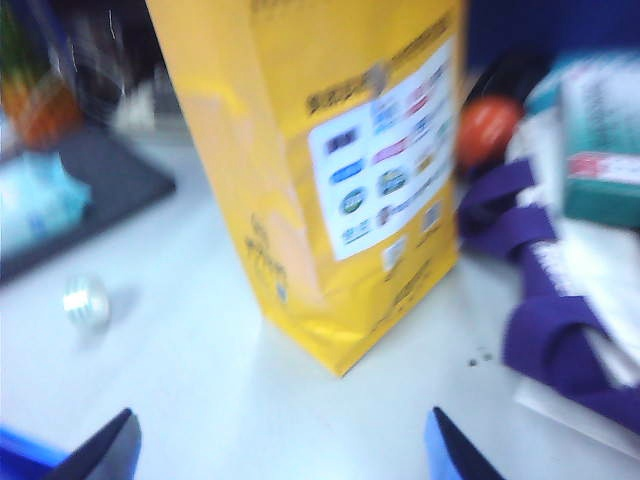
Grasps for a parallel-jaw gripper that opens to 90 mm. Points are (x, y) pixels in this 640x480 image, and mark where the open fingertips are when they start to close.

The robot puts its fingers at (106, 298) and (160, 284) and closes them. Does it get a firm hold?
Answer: No

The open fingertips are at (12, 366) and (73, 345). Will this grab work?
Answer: No

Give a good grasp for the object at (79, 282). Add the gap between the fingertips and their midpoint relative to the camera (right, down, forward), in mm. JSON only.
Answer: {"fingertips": [[56, 318], [136, 298]], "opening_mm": 72, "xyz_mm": [-204, 62, 406]}

